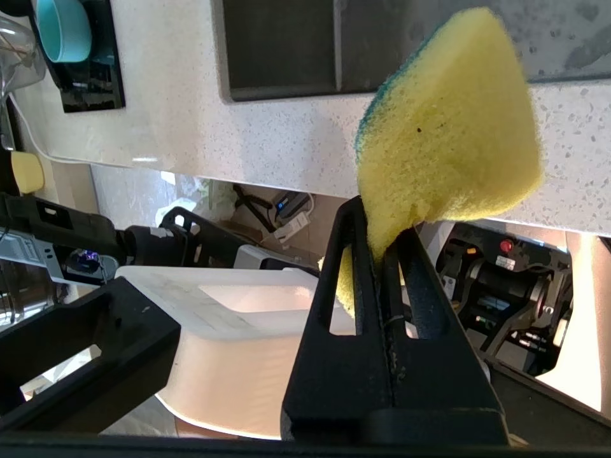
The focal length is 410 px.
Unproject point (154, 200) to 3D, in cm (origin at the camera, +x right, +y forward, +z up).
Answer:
(-97.2, 272.7, 18.6)

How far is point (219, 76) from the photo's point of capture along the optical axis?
53.8 cm

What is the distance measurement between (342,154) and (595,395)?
2.841 feet

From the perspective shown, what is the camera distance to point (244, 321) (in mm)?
307

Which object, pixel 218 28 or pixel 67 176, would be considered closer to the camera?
pixel 218 28

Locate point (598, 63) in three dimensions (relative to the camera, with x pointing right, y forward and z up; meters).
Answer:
(0.306, 0.409, 0.174)

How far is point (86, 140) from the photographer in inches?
36.46

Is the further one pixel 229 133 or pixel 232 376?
pixel 229 133

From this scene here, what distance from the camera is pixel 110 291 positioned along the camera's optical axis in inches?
12.44

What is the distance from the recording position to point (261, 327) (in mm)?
305

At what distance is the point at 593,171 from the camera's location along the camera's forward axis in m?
0.26

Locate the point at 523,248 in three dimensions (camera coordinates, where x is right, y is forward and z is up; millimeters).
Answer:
(540, 987, -48)

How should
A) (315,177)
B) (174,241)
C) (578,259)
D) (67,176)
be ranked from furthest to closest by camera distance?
(67,176) → (578,259) → (174,241) → (315,177)

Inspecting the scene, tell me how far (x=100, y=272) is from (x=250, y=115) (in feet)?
1.00

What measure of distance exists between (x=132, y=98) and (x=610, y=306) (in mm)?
1018

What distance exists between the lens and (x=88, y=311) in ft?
1.01

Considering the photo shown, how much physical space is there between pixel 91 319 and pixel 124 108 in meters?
0.55

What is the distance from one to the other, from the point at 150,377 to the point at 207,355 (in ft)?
0.12

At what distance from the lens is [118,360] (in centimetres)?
25.0

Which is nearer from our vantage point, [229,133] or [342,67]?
[229,133]

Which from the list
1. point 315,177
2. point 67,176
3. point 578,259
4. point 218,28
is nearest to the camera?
point 315,177

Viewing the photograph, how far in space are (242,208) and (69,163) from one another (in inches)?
36.90

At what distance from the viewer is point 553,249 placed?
0.96 metres
